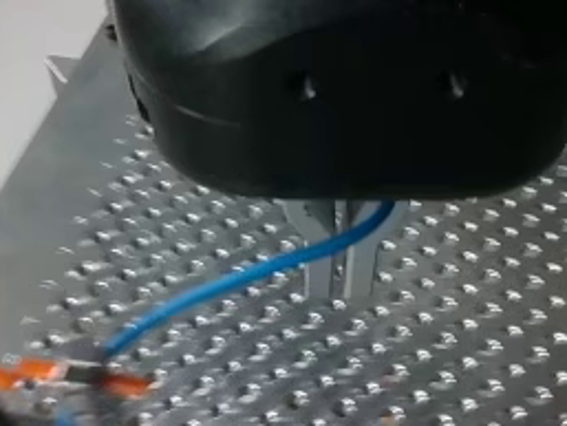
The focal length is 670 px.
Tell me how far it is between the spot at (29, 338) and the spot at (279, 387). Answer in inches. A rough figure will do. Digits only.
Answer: 4
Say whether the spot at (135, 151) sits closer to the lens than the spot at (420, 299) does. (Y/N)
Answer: N
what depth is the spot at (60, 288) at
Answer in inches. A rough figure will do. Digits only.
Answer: 12
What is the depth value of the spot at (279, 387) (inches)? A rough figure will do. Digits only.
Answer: 11
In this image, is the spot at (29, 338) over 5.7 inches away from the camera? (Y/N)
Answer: Y
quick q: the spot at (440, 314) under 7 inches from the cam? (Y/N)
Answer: N
